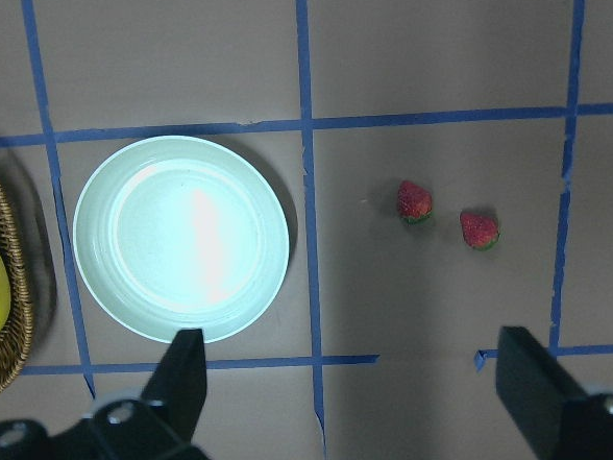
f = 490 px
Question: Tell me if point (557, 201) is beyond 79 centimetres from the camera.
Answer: no

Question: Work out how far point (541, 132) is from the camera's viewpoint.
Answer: 43.8 centimetres

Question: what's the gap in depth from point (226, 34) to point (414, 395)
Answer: 7.9 centimetres

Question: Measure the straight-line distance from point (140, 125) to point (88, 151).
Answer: 5.6 centimetres

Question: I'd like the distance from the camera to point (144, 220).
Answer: 46.0 centimetres

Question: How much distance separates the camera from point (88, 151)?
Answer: 45.3 centimetres

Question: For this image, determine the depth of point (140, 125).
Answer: 44.6 centimetres

